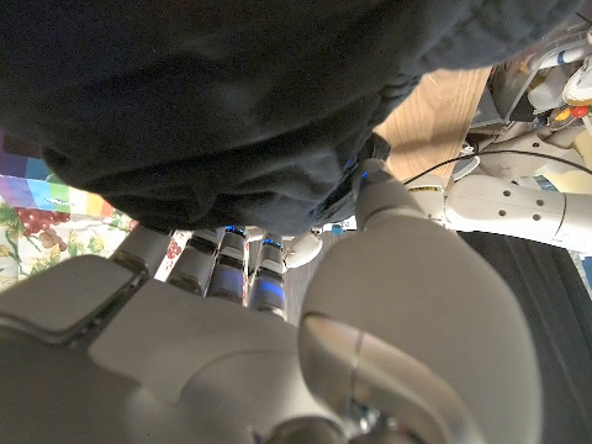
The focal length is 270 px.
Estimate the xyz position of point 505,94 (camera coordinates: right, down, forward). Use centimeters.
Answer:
(103.2, -59.0, 151.8)

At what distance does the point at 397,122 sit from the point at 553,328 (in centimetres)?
165.8

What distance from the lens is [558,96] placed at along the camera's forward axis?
4.577 ft

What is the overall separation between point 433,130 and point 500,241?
1593 mm

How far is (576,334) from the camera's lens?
1.469 metres

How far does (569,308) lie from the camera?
59.93 inches

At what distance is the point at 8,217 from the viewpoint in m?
0.421

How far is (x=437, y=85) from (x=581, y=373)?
1.760 metres

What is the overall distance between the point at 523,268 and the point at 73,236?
1.988 m

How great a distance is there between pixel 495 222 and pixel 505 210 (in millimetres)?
17

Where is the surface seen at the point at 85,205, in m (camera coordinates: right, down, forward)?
(-0.193, -0.014, 0.230)

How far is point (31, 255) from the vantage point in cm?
43.4

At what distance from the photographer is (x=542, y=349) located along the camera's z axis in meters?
1.452

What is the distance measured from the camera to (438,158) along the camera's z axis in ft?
1.716

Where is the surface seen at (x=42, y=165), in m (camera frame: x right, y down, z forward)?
(-0.192, -0.039, 0.187)

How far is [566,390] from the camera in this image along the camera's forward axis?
140.4 cm

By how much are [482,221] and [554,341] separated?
156.0cm

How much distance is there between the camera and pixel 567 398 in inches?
54.97
